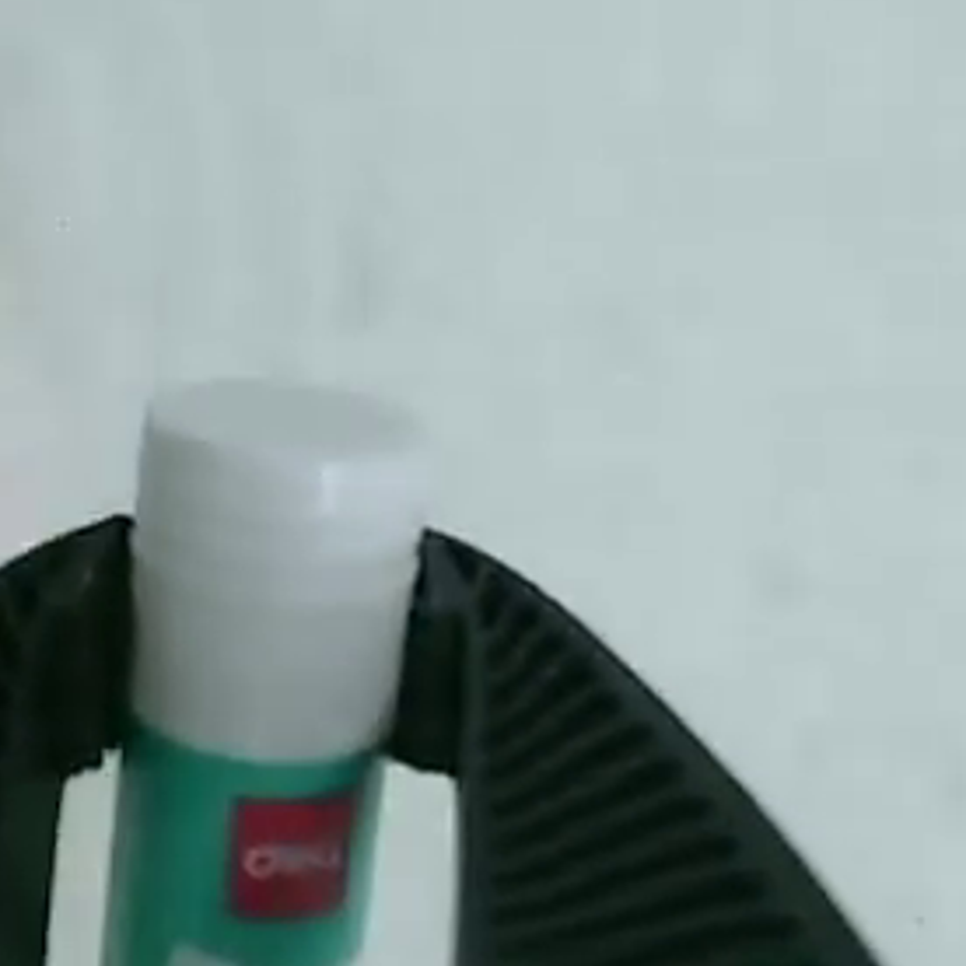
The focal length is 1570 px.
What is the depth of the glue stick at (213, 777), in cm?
12.1
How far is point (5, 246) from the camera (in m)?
0.191
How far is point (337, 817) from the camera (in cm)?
12.3
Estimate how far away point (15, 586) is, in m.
0.121
